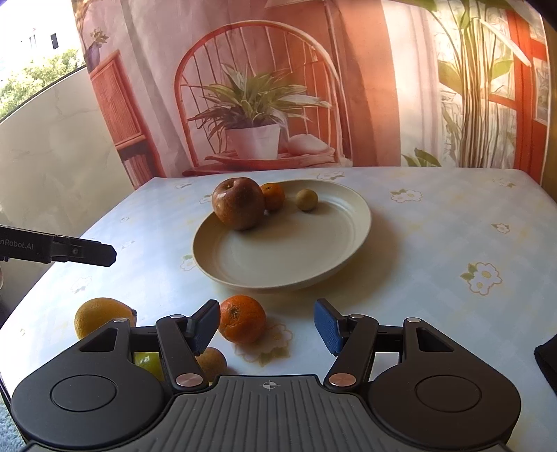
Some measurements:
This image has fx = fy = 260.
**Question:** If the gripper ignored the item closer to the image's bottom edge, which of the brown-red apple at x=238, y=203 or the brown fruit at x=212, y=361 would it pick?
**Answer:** the brown-red apple

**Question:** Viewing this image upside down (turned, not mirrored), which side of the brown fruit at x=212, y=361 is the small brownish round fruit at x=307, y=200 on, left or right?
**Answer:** left

